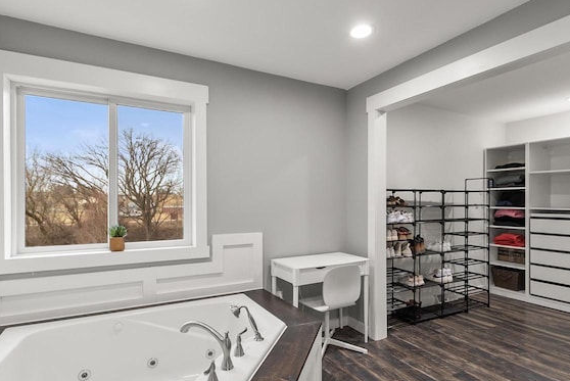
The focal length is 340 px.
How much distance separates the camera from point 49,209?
2.35m

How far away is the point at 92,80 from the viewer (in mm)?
2296

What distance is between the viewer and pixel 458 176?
443 cm

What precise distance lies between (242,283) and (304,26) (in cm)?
198

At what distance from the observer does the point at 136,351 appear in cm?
210

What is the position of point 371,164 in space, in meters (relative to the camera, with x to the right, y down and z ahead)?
(0.78, -0.23, 3.11)

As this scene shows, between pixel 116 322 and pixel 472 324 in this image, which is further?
pixel 472 324

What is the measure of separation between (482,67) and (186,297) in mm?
2582

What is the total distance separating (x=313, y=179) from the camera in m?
3.25

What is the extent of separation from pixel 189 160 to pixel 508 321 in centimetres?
354

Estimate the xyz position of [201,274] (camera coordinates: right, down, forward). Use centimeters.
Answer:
(-65, 66, 265)

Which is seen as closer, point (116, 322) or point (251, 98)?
point (116, 322)

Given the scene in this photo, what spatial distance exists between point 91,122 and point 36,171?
0.50 meters

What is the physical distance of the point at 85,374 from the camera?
196 centimetres

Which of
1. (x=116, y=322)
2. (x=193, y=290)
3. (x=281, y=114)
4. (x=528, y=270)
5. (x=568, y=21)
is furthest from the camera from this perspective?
(x=528, y=270)

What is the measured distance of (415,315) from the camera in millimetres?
3525

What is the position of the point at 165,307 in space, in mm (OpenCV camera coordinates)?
(-816, 806, 2312)

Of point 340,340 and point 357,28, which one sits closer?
point 357,28

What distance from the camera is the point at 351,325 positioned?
3319mm

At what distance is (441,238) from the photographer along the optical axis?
4060 mm

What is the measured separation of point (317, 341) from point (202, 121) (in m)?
1.80

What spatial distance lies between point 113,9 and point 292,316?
85.1 inches

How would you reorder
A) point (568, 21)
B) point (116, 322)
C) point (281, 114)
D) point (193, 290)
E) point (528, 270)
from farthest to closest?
1. point (528, 270)
2. point (281, 114)
3. point (193, 290)
4. point (116, 322)
5. point (568, 21)
